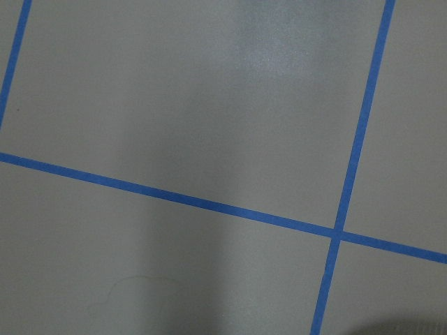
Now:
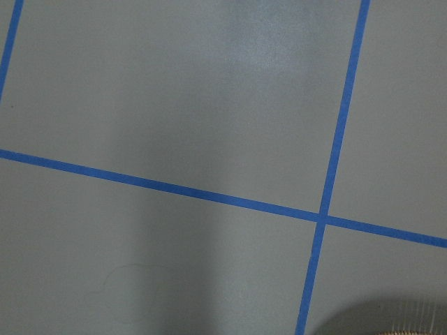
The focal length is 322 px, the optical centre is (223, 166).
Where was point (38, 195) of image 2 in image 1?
[43, 201]
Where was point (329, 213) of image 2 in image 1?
[344, 229]
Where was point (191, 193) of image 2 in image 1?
[200, 204]
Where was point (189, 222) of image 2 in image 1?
[198, 234]
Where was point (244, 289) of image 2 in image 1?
[253, 306]
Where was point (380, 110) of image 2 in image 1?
[402, 121]
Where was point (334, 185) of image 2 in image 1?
[351, 200]
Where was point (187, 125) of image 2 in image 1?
[198, 133]
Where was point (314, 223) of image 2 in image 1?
[328, 239]
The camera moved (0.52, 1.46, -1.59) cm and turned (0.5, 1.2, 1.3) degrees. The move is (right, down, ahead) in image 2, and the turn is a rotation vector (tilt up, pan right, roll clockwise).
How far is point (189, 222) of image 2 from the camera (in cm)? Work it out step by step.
Same point in image 1: (198, 234)
Lens distortion: small
Corrected for the turn = (198, 234) rotated by (-0.5, -1.2, -1.3) degrees = (193, 238)
Parallax in y = 238 - 222 = 16 px
Pixels from centre = 238 - 166 = 72 px
Depth = (focal length * move down - pixels from centre * move ahead) / parallax = (322 * 1.46 - 72 * (-1.59)) / 16 = (470.12 - (-114.48)) / 16 = 584.6 / 16 = 36.5 cm
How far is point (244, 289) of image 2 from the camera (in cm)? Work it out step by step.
Same point in image 1: (253, 306)
Lens distortion: small
Corrected for the turn = (253, 306) rotated by (-0.5, -1.2, -1.3) degrees = (250, 308)
Parallax in y = 308 - 289 = 19 px
Pixels from centre = 308 - 166 = 142 px
Depth = (focal length * move down - pixels from centre * move ahead) / parallax = (322 * 1.46 - 142 * (-1.59)) / 19 = (470.12 - (-225.78)) / 19 = 695.9 / 19 = 36.6 cm
